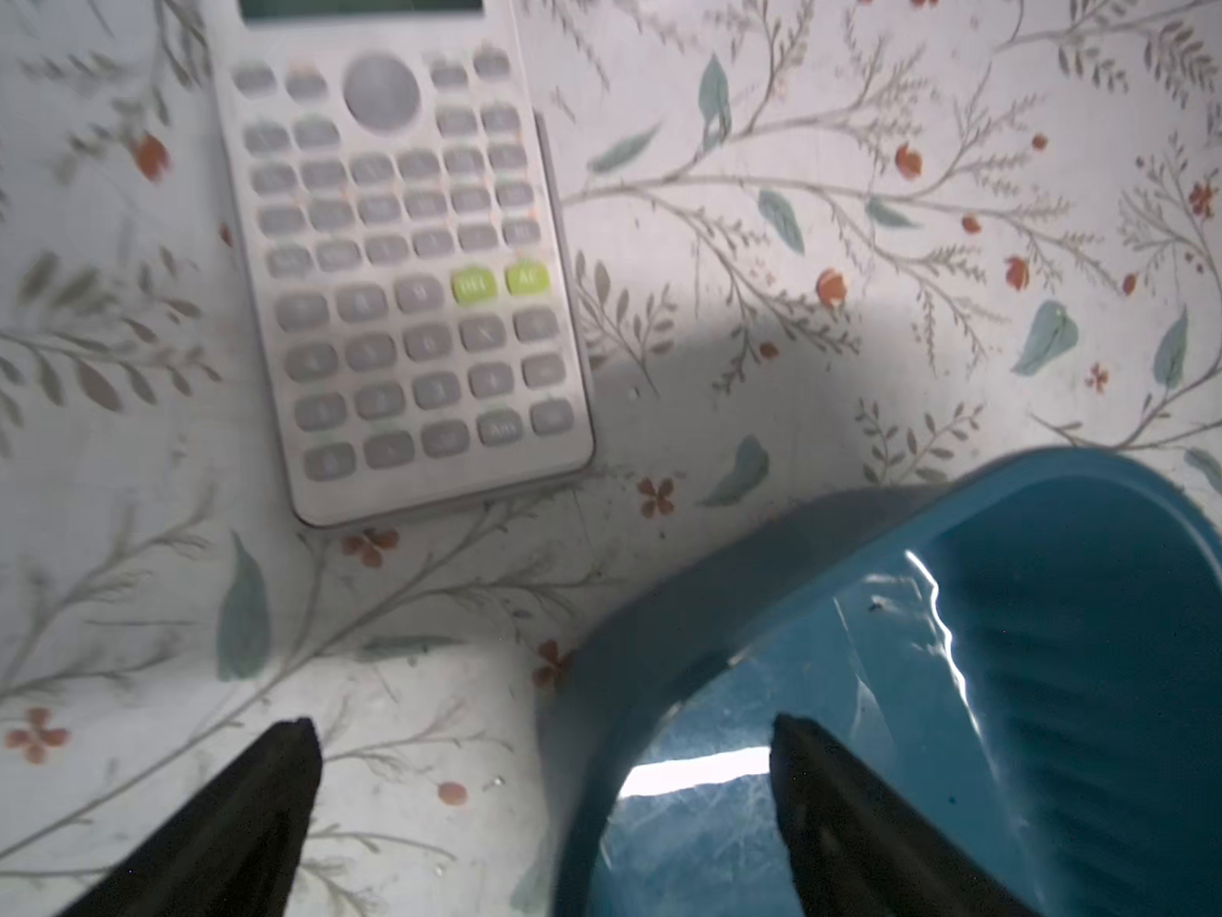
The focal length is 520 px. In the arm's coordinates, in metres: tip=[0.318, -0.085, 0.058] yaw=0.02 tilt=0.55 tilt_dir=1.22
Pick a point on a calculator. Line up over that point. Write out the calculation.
Calculator: at (412, 269)
Spot straight below the gripper: (536, 746)
Error right in the image ≈ -0.023 m
Error up in the image ≈ 0.093 m
Image right, in the arm's axes = (cos(yaw), sin(yaw)) = (cos(0.02), sin(0.02)) = (1.000, 0.020)
Image up, in the arm's axes = (-sin(yaw), cos(yaw)) = (-0.020, 1.000)
Move = error right × image right + error up × image up = -0.023 × (1.000, 0.020) + 0.093 × (-0.020, 1.000) = (-0.025, 0.093) m
New position = tip + move = (0.318, -0.085) + (-0.025, 0.093) = (0.293, 0.008) m
Distance to move = √((-0.025)² + 0.093²) = 0.096 m
Lined up already (within 0.02 m)? 0.096 ≥ 0.02, so no
